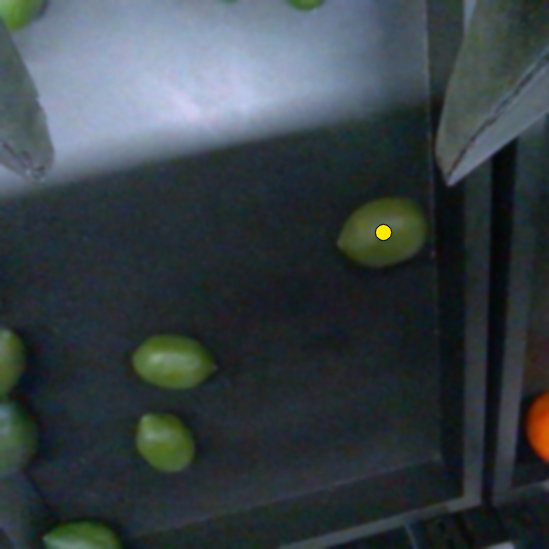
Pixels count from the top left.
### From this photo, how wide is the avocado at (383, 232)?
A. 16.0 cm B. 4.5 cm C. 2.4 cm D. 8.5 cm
D

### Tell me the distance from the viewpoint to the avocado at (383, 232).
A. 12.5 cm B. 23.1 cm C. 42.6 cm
C

